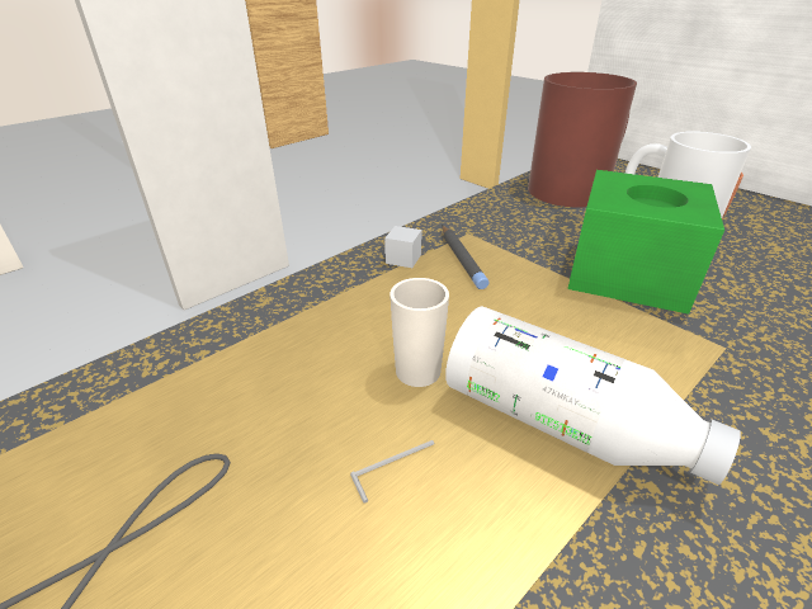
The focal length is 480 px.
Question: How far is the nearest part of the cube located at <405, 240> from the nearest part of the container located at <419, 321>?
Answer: roughly 12.3 centimeters

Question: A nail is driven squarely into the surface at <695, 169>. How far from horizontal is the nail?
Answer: roughly 0°

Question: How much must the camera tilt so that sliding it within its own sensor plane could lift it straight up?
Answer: roughly 35°

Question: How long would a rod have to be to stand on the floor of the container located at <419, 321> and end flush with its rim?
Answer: roughly 5.9 centimeters

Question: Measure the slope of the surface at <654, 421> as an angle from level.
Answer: roughly 49°

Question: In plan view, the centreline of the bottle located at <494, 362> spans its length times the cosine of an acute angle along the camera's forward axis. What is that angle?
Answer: roughly 55°

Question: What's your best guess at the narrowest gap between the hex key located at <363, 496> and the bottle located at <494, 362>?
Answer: roughly 3.6 centimeters

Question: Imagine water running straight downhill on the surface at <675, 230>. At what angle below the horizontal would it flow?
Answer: roughly 90°

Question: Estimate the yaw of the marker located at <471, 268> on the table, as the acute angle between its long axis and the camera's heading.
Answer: roughly 14°

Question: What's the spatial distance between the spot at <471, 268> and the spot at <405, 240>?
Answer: roughly 6.6 centimeters

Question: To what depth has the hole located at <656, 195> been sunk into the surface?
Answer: roughly 1.2 centimeters

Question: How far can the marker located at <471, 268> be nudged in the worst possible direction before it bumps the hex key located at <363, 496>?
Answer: roughly 17.0 centimeters

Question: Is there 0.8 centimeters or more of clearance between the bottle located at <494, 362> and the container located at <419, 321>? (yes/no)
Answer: yes

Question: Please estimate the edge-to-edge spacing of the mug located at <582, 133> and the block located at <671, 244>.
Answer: roughly 9.2 centimeters

